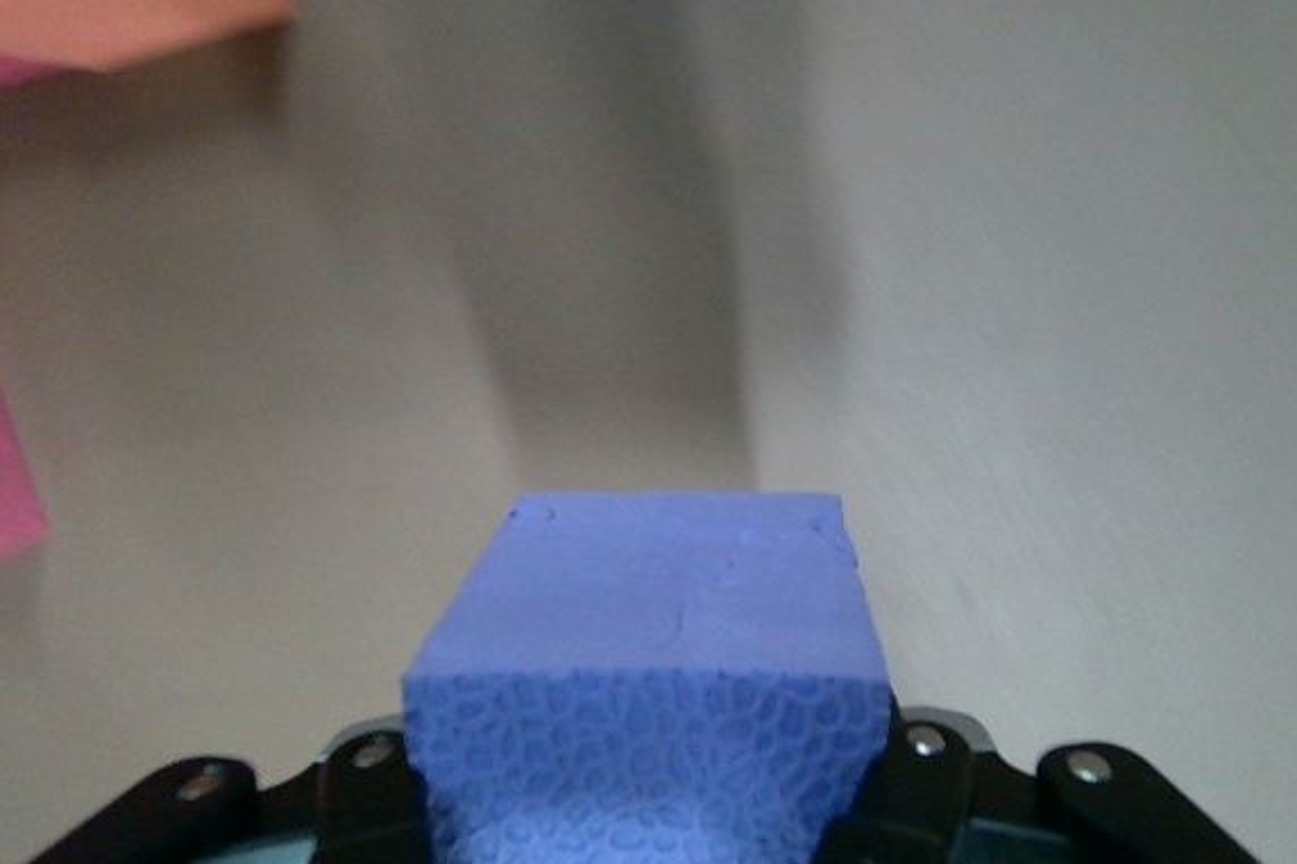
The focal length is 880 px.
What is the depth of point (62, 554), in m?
0.264
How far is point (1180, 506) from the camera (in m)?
0.241
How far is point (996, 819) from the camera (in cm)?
10.5
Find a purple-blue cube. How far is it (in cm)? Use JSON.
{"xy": [647, 688], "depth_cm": 10.5}
